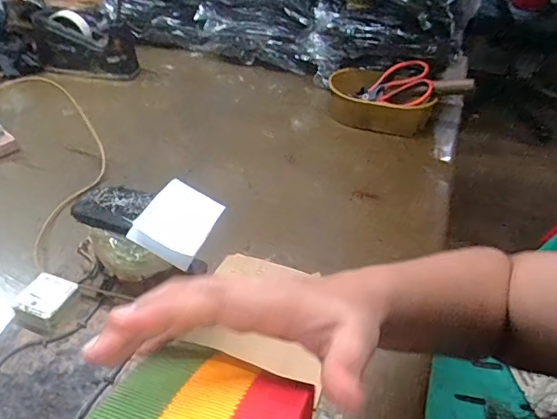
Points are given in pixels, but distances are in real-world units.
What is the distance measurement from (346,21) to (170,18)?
460mm

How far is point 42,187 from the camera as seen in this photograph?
675 mm

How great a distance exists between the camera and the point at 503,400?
14.74 inches

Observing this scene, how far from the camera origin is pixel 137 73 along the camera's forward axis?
967 millimetres

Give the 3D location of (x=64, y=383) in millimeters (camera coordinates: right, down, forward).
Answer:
(-192, 156, 410)

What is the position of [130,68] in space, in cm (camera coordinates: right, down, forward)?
(-30.8, -29.3, 95.5)

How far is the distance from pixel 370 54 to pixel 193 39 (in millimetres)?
440

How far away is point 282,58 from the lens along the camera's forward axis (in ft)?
3.262

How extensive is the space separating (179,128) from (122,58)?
0.185 m

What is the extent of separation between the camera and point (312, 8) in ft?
2.901

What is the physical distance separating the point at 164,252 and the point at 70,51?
71.6cm

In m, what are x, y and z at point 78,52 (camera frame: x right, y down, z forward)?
(-0.410, -0.321, 0.939)

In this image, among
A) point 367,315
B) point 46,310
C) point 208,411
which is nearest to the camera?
point 208,411

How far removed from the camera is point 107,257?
45.9 cm

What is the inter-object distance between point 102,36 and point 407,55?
603 mm

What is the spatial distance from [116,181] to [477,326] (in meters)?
0.544

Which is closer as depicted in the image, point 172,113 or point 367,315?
point 367,315

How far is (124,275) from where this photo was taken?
47.0 centimetres

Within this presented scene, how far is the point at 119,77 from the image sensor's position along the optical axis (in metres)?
0.969

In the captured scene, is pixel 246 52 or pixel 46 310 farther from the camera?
pixel 246 52

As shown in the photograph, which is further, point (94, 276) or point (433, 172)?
point (433, 172)

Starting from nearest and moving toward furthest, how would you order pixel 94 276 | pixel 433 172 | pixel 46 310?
pixel 46 310 < pixel 94 276 < pixel 433 172

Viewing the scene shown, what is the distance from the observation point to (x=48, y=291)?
462 millimetres
